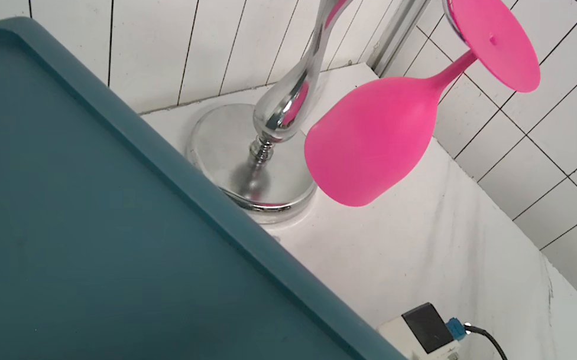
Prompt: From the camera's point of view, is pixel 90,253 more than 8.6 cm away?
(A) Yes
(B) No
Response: A

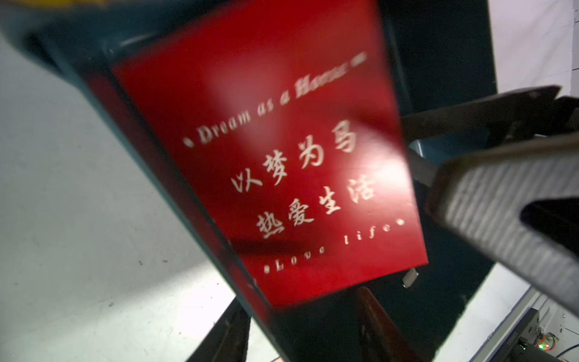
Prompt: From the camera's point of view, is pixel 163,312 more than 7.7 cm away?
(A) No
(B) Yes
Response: B

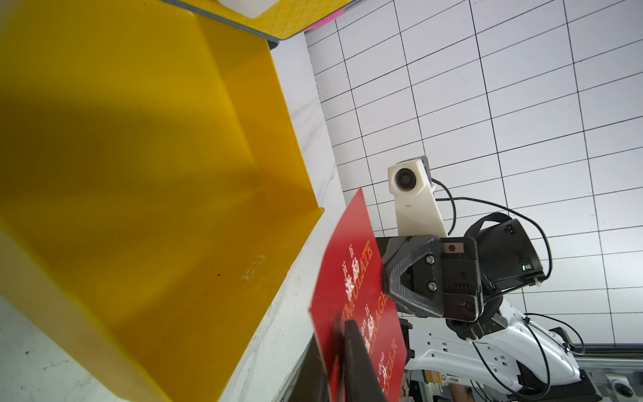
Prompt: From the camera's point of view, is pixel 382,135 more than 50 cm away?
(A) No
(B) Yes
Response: B

